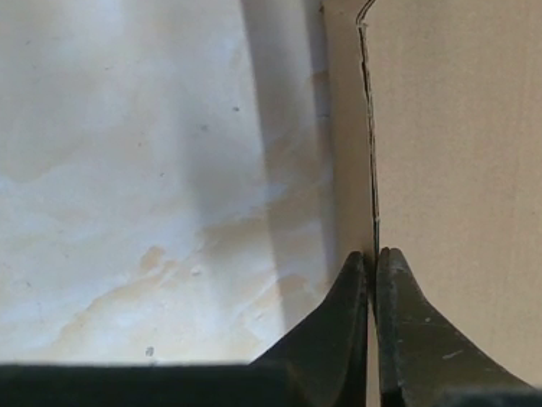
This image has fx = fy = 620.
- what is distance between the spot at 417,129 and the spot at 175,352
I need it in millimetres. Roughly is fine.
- About 85 millimeters.
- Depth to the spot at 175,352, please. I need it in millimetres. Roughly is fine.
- About 167 millimeters.
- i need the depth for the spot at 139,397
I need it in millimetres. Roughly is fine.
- About 35 millimeters.
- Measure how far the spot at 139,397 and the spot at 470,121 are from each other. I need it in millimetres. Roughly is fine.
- About 146 millimeters.
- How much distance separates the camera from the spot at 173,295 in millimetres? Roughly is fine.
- About 160 millimeters.
